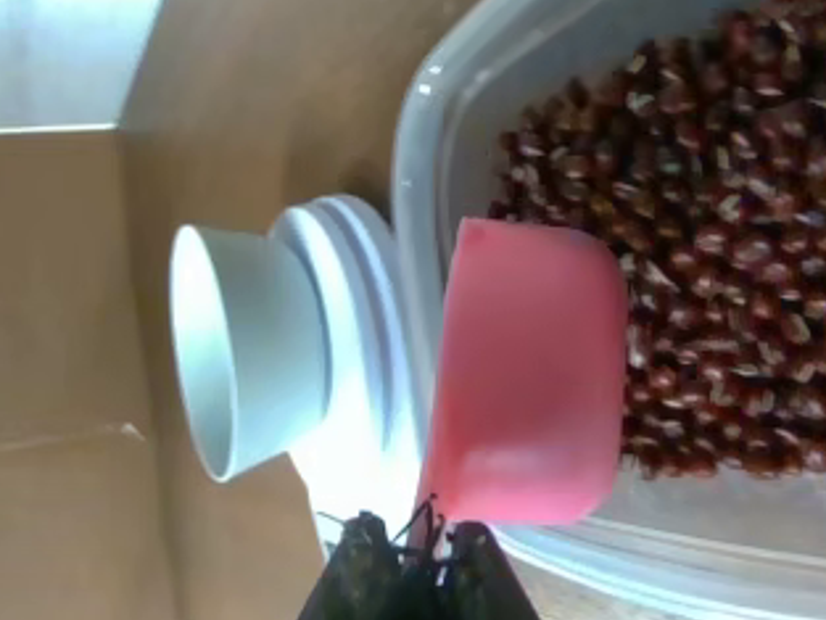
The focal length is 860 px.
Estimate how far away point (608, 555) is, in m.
0.168
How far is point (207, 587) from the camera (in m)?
0.910
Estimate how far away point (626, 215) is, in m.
0.183
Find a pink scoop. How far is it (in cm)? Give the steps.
Position in the image: (523, 457)
Endpoints: (438, 365), (622, 386)
Apparent size = √((622 − 438)² + (386 − 365)²) = 185 px
True size ≈ 2.5 cm
Distance = focal length × true size ÷ apparent size = 860 × 2.5 ÷ 185 = 11.6 cm
